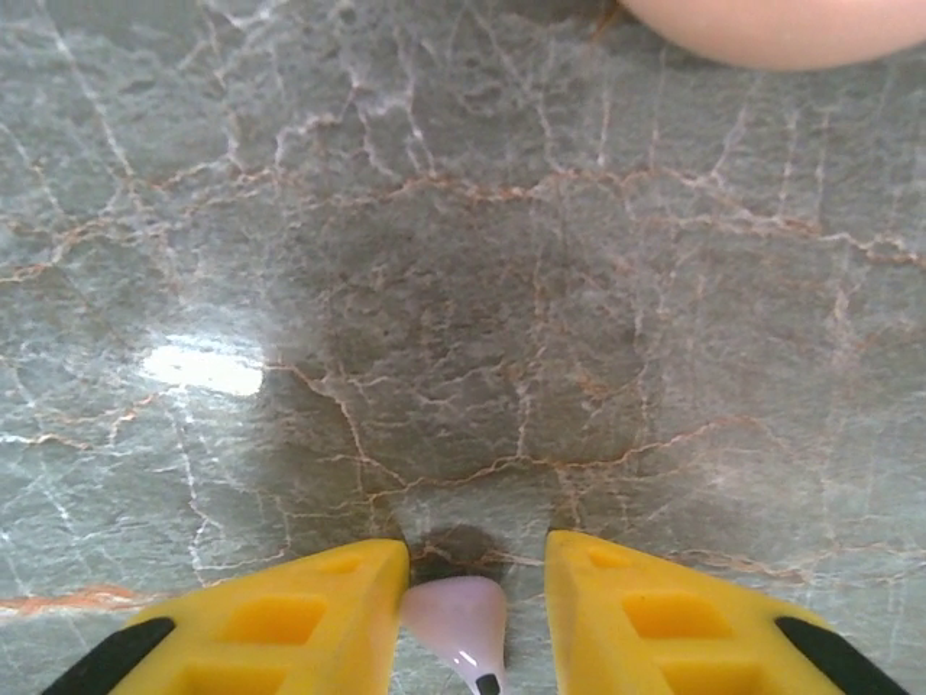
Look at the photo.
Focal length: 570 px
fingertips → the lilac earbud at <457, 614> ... 9 millimetres
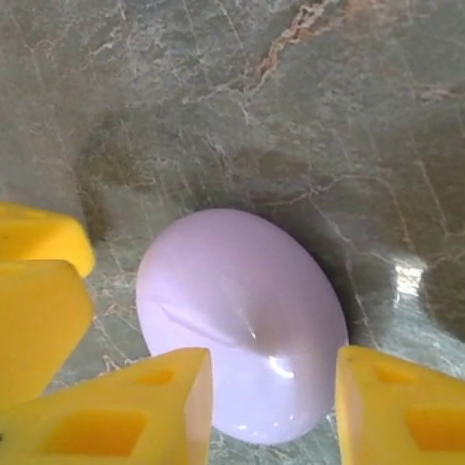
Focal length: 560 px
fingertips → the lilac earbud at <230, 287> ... 17 millimetres
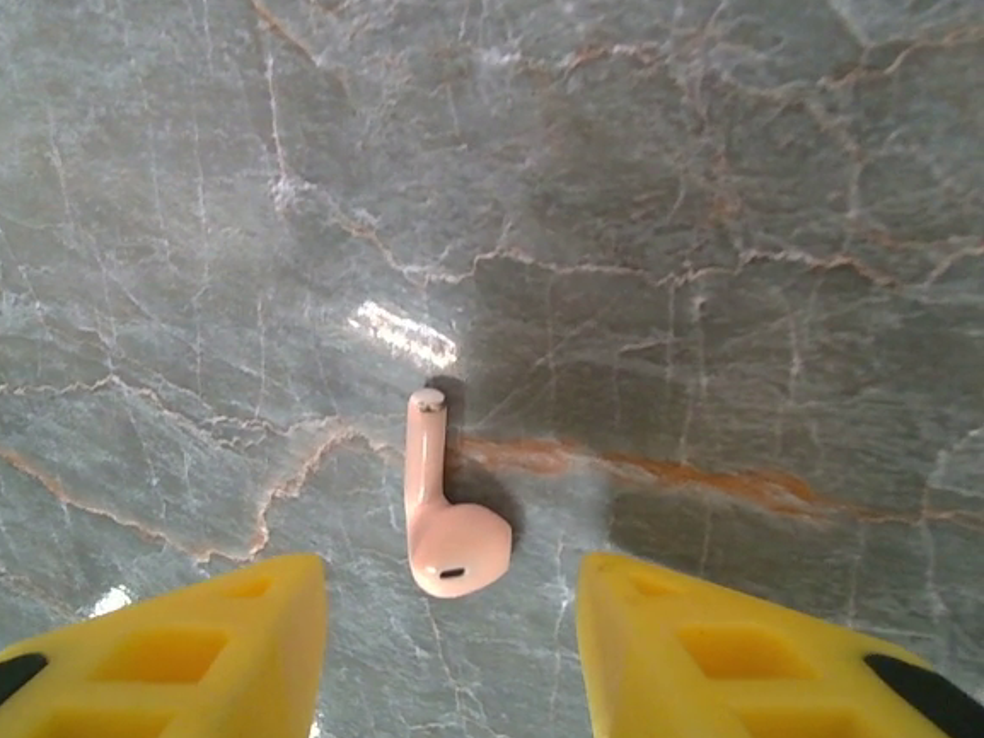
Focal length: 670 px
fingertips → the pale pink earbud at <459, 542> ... 9 millimetres
